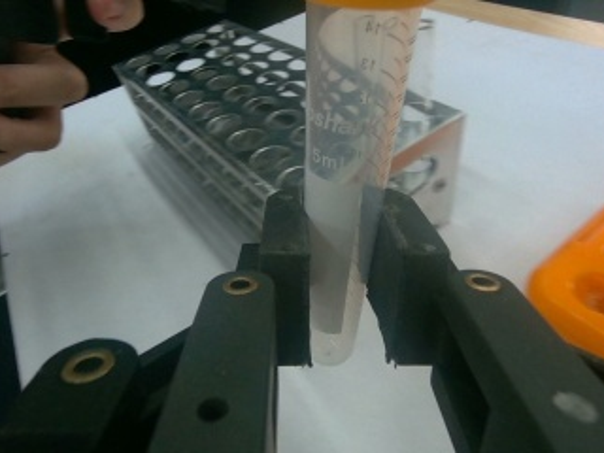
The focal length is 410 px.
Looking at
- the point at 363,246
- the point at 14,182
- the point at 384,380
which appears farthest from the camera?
the point at 14,182

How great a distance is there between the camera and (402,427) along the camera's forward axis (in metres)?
0.17

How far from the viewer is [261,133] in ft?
0.68

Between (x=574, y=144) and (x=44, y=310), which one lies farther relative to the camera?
(x=574, y=144)

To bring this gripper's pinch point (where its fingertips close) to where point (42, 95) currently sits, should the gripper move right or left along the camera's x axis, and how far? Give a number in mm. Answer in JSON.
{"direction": "left", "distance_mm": 131}

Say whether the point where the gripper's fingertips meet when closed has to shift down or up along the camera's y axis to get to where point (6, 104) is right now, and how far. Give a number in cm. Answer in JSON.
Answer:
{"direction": "up", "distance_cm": 6.2}

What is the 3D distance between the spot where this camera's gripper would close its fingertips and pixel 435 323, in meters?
0.04

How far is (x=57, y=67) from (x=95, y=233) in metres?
0.13

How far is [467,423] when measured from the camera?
67 mm

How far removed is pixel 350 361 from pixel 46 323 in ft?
0.58

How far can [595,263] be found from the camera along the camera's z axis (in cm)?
15.0

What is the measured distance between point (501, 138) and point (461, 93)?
7.0 cm

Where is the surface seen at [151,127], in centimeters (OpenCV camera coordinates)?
(-11.9, -7.9, 32.6)

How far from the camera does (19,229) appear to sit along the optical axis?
0.31m

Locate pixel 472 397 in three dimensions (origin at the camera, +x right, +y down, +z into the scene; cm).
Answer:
(2.8, 2.8, 6.6)

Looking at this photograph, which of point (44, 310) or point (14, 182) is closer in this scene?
point (44, 310)

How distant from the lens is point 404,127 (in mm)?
190

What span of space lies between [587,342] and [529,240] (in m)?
0.10

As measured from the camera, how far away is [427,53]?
0.595 feet

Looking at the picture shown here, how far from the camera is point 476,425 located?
64mm

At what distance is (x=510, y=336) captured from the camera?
0.197 feet

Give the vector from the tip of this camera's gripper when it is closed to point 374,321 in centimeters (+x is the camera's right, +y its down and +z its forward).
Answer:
(2.6, 4.1, 9.2)

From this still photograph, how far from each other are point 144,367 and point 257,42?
279mm

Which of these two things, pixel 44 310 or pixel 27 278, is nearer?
pixel 44 310

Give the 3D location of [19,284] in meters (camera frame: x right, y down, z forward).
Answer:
(-0.183, 0.037, 0.267)

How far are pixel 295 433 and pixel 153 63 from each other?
0.864ft

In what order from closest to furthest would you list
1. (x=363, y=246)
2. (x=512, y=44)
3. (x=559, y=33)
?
1. (x=363, y=246)
2. (x=512, y=44)
3. (x=559, y=33)
